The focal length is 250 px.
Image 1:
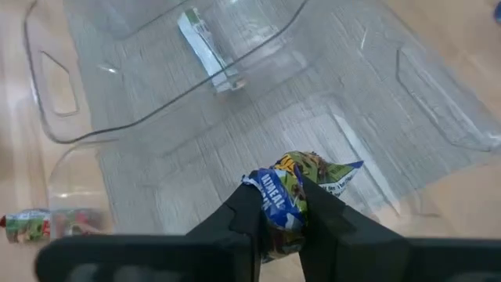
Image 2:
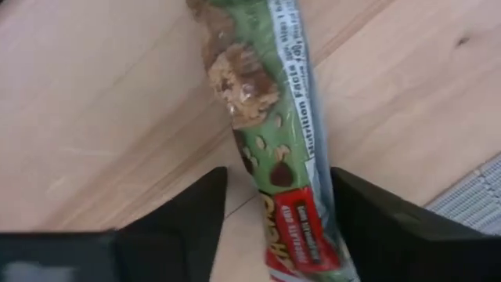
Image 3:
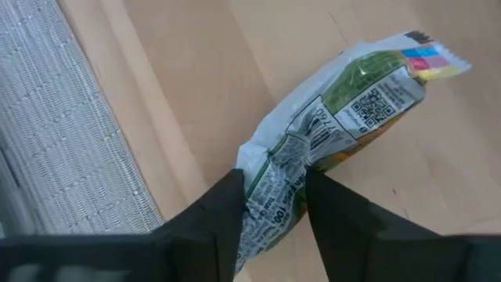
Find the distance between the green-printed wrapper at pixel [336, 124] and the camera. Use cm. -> 8.0 cm
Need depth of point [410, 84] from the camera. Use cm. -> 7.3 cm
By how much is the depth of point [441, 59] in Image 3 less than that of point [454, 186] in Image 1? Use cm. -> 9.4 cm
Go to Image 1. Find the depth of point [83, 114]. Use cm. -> 30.1 cm
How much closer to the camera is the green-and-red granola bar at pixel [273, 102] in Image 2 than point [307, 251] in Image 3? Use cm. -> 3.6 cm
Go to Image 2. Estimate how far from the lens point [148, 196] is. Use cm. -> 10.6 cm
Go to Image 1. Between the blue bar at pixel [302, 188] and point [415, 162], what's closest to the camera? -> The blue bar at pixel [302, 188]
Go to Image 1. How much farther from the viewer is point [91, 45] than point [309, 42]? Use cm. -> 9.2 cm
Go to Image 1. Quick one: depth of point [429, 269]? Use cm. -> 3.4 cm
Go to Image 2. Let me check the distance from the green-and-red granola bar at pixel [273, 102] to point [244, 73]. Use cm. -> 1.2 cm
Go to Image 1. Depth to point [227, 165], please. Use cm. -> 23.5 cm
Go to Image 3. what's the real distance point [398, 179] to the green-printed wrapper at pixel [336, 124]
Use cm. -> 4.4 cm
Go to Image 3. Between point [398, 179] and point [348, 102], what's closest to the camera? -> Point [348, 102]
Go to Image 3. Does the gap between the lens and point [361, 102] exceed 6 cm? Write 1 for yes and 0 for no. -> 1
